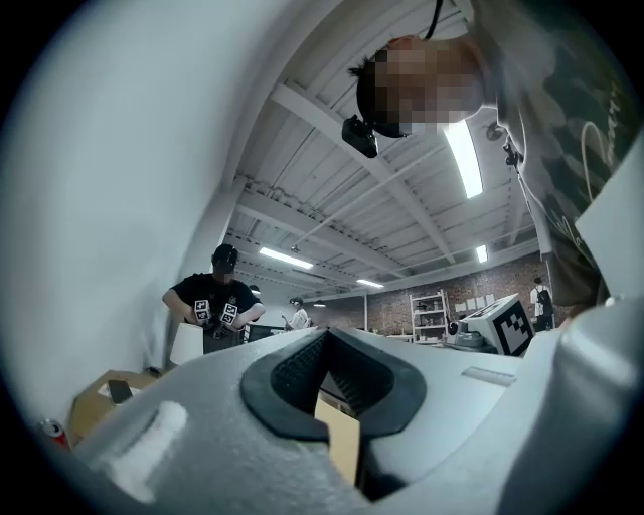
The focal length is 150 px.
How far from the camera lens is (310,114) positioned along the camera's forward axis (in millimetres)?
940

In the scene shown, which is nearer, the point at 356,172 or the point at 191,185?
the point at 191,185

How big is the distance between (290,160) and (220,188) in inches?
36.38

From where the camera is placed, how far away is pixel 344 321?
5167 mm

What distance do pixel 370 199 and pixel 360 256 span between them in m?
1.386

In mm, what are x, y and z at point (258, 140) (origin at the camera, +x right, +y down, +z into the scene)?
(-741, -1314, 1414)

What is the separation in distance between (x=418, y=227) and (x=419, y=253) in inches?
52.42

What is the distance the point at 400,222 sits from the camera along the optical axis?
263.6 centimetres

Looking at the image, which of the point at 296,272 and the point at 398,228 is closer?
the point at 398,228

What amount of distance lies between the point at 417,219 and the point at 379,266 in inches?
71.54

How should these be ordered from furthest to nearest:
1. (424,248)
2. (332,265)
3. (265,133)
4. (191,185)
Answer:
(332,265), (424,248), (265,133), (191,185)

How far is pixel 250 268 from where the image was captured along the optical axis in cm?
496.1

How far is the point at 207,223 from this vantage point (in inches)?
55.18

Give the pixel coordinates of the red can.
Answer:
(55, 434)

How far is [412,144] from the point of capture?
1332mm

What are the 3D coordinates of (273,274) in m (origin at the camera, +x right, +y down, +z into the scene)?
(-1.716, 0.652, 5.056)

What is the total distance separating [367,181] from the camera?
75.25 inches

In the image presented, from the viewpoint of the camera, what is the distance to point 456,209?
2060 millimetres
